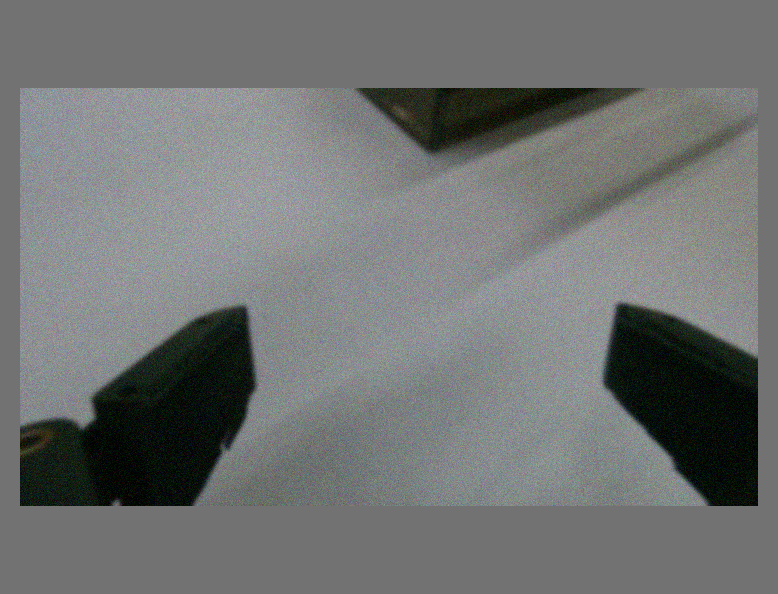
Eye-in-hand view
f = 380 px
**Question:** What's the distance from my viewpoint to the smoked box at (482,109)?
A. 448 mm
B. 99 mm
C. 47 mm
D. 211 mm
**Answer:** D

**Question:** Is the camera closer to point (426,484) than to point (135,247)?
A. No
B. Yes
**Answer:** B

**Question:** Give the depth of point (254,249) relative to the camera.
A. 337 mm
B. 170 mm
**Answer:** B

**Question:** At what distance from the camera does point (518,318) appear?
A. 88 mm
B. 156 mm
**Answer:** B

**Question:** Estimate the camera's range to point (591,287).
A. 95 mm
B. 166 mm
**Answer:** B

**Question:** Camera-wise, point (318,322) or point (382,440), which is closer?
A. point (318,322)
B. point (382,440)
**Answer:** B

